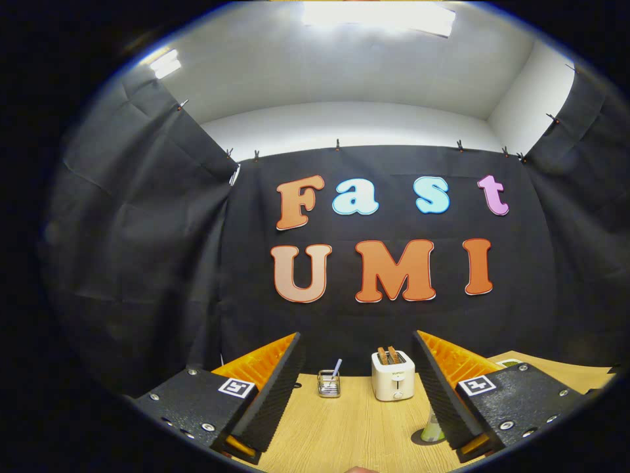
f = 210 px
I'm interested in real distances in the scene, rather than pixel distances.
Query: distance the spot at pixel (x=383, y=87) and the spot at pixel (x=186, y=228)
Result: 88.2 inches
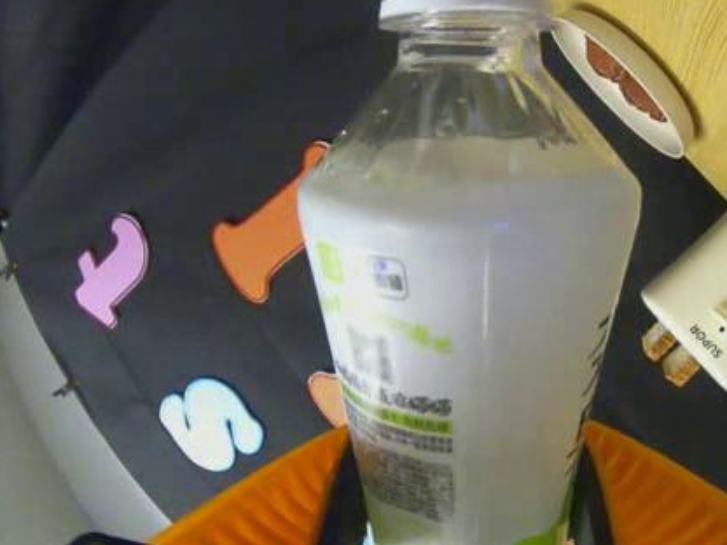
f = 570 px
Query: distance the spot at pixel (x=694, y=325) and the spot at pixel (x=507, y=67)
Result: 14.8 inches
